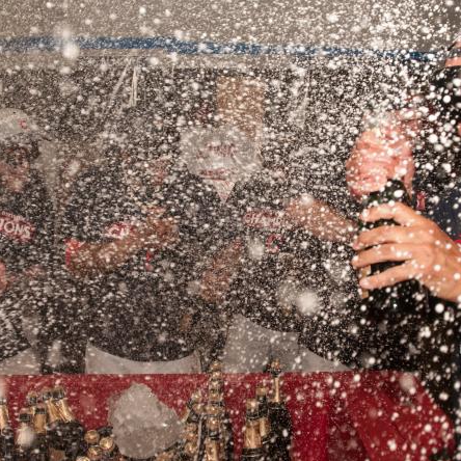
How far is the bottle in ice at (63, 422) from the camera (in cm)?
225.6
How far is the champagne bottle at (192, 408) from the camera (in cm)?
224.4
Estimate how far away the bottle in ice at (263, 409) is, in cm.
225.6
